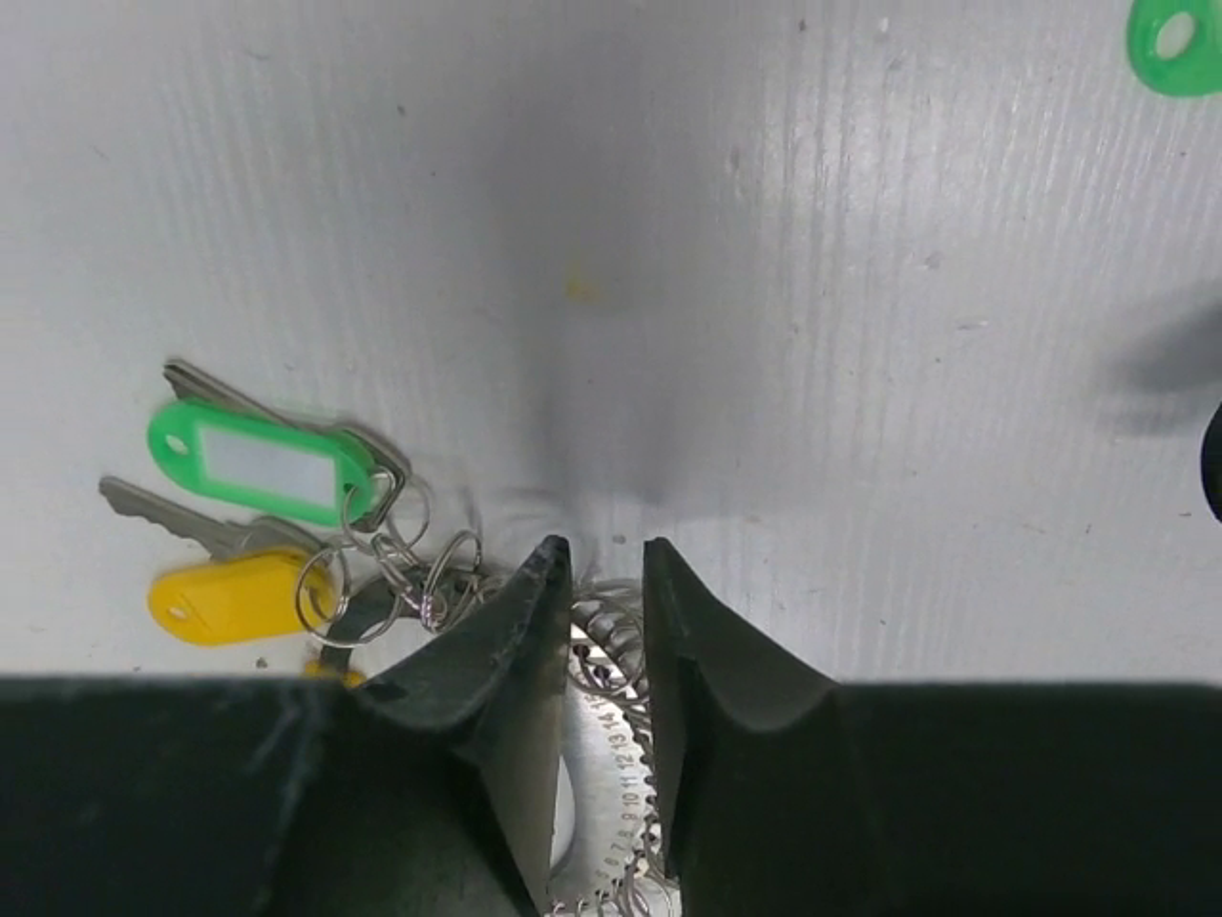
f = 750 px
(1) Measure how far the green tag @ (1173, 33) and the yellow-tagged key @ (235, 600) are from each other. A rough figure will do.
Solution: about 21 centimetres
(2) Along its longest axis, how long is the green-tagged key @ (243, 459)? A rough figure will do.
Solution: about 5 centimetres
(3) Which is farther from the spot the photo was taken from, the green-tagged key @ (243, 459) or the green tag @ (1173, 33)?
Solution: the green-tagged key
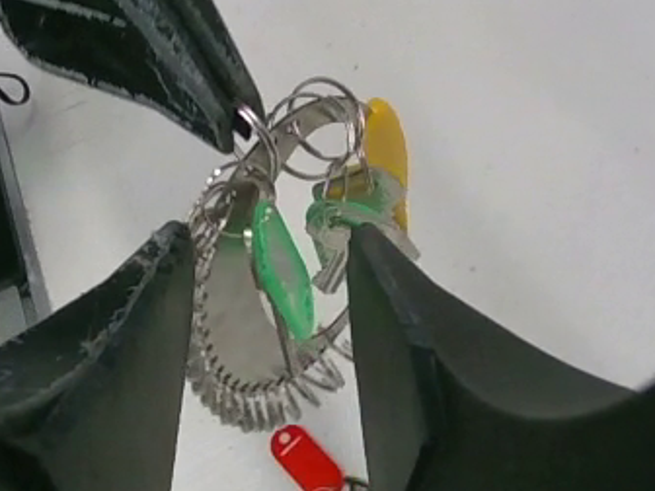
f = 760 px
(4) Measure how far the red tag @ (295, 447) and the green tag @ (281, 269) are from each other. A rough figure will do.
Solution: about 26 centimetres
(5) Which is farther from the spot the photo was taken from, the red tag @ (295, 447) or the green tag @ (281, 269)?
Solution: the red tag
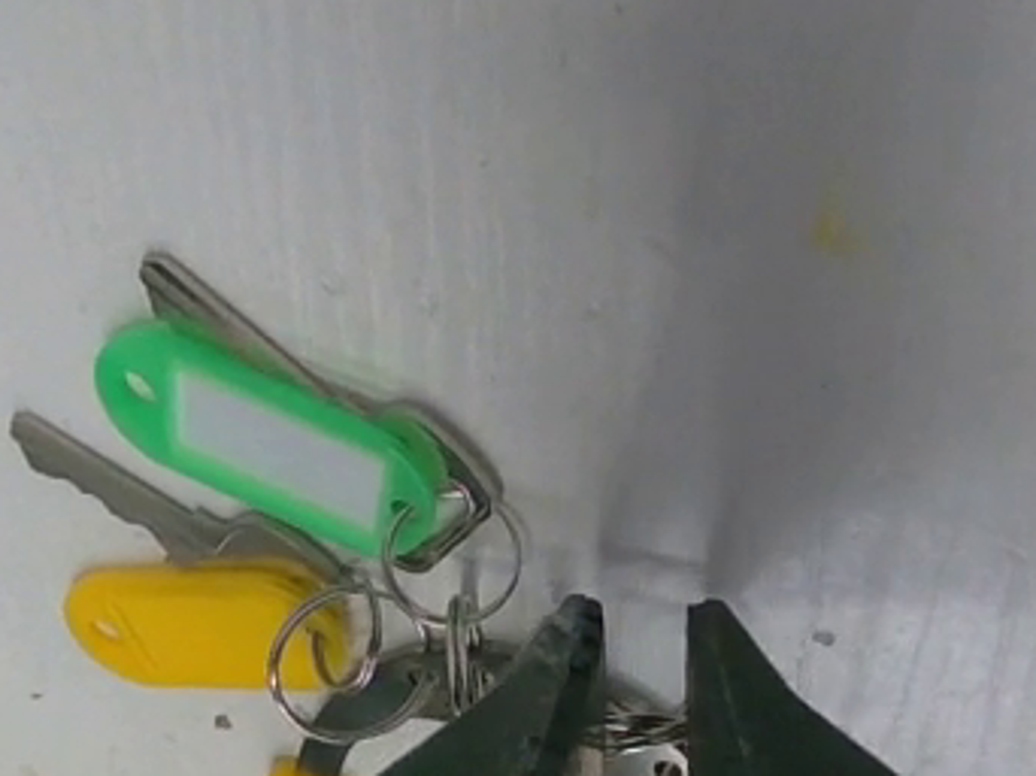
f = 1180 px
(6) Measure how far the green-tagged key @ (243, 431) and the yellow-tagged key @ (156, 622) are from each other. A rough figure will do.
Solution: about 4 centimetres
